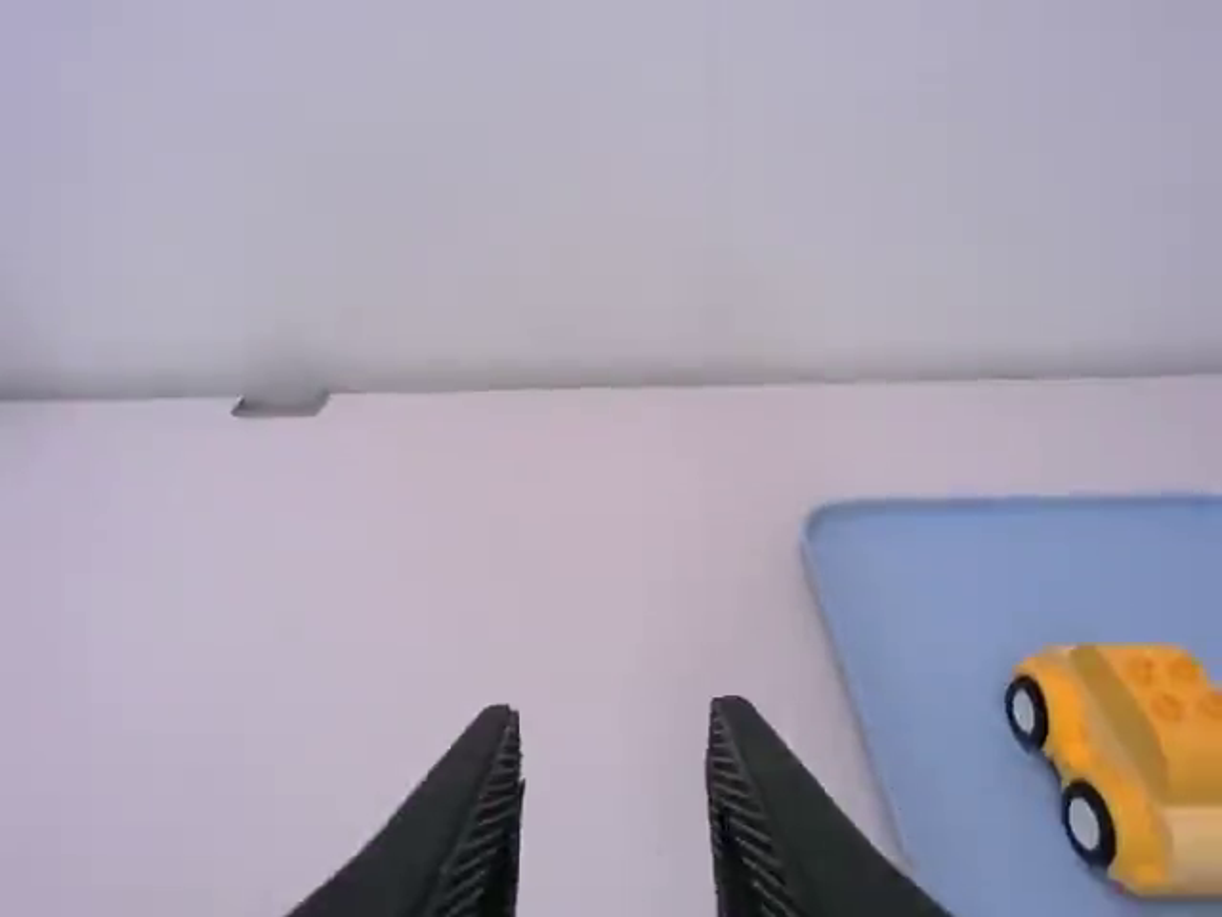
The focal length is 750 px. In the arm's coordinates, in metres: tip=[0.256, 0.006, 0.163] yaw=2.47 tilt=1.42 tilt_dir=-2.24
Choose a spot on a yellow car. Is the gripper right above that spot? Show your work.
Yellow car: at (1146, 767)
Where the gripper would land: below the picture
Offset right in the picture ≈ 0.182 m
Offset up in the picture ≈ 0.097 m
Picture right, in the arm's axes = (cos(yaw), sin(yaw)) = (cos(2.47), sin(2.47)) = (-0.783, 0.622)
Picture up, in the arm's axes = (-sin(yaw), cos(yaw)) = (-0.622, -0.783)
Move = offset right × picture right + offset up × picture up = 0.182 × (-0.783, 0.622) + 0.097 × (-0.622, -0.783) = (-0.203, 0.037) m
Goal = tip + move = (0.256, 0.006) + (-0.203, 0.037) = (0.053, 0.043) m
Length of the move = √((-0.203)² + 0.037²) = 0.206 m
Lined up (within 0.02 m)? 0.206 ≥ 0.02, so no
